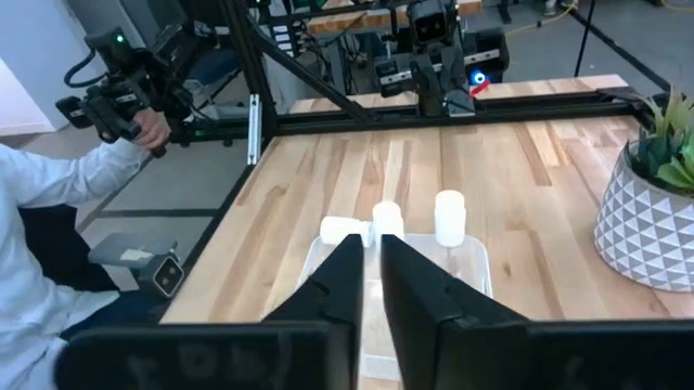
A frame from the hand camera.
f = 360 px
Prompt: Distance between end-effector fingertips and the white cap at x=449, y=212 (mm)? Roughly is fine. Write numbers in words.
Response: three hundred sixty-two millimetres

